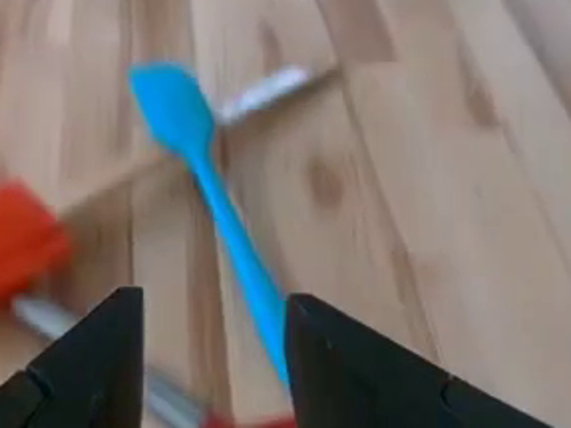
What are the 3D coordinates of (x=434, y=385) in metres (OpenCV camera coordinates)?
(0.016, 0.019, 0.077)

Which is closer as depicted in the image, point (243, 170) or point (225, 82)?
point (243, 170)

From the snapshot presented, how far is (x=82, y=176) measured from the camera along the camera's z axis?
0.365 meters

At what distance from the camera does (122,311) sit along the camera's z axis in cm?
9.4

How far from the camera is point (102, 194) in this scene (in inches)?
13.24

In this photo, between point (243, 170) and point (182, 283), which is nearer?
point (182, 283)

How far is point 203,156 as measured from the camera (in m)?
0.351

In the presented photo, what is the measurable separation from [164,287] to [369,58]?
222 millimetres

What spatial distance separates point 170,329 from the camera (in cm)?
31.4

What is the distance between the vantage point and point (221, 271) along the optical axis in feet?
1.108

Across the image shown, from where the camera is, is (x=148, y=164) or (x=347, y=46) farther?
(x=347, y=46)

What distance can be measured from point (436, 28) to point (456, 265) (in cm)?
19.7

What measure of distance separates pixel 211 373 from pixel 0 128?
0.208 meters

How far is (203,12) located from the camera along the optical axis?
471mm

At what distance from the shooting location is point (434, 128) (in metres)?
0.417

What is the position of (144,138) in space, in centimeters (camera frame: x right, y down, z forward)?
(-8.7, -4.7, 38.9)

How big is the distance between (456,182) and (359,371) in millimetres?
326

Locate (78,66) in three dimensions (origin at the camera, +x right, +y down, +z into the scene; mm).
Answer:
(-141, -101, 424)

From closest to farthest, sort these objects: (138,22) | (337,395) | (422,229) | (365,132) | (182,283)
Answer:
(337,395) → (182,283) → (422,229) → (365,132) → (138,22)

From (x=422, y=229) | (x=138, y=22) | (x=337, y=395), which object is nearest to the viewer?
(x=337, y=395)

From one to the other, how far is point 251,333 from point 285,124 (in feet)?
0.477

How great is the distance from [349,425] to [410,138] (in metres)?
0.342

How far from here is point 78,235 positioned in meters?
0.341
